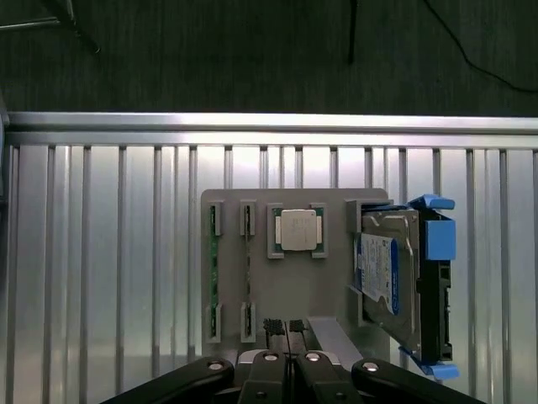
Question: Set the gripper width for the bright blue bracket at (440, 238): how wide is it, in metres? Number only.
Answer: 0.02

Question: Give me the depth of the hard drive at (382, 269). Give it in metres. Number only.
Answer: 0.28

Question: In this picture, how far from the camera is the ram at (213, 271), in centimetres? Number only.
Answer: 34

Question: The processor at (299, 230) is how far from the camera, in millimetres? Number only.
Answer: 352

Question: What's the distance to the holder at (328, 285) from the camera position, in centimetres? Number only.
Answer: 36

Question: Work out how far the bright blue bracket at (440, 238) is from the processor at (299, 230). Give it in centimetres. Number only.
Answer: 16

